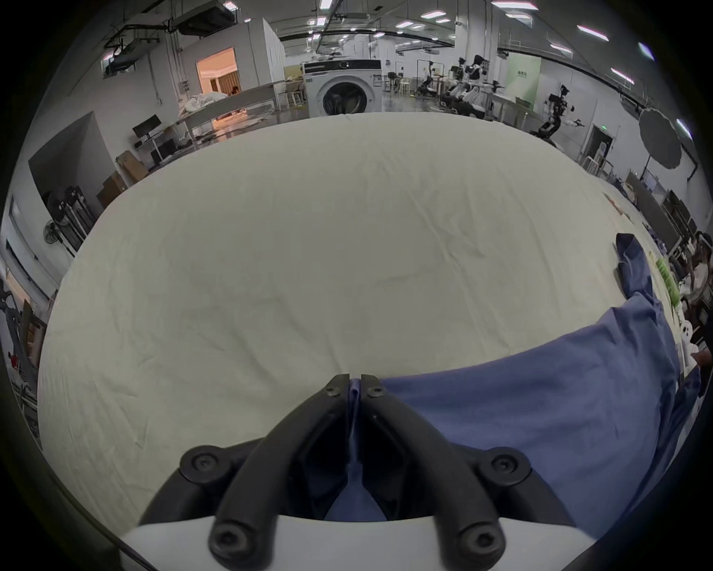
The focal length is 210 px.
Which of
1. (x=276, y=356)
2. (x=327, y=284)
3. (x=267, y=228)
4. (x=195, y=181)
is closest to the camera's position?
(x=276, y=356)

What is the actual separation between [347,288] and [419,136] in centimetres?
38.7

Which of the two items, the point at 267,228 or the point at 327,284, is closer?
the point at 327,284

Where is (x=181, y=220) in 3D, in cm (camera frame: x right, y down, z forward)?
(-24.1, -9.0, 21.4)

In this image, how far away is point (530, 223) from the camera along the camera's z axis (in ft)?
0.62

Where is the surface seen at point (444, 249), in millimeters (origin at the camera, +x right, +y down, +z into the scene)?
(73, -31, 165)

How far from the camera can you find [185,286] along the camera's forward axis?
0.495 feet

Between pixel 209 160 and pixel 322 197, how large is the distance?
394 mm

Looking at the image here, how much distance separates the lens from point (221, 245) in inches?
6.98

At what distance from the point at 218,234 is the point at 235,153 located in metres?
0.30

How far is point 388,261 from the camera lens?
0.521 ft

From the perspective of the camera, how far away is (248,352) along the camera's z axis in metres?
0.12

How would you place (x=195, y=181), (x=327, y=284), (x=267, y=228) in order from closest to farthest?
(x=327, y=284) < (x=267, y=228) < (x=195, y=181)

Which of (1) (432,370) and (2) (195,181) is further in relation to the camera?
(2) (195,181)

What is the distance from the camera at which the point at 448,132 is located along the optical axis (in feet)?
1.26

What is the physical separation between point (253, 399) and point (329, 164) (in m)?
0.29

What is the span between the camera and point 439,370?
119mm

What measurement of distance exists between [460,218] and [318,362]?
7.21 inches

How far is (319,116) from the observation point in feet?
4.25

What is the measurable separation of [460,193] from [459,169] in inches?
3.07

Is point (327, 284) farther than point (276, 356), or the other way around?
point (327, 284)

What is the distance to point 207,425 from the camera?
9.2 cm

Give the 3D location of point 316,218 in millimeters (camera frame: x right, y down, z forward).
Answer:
(-39, -65, 192)
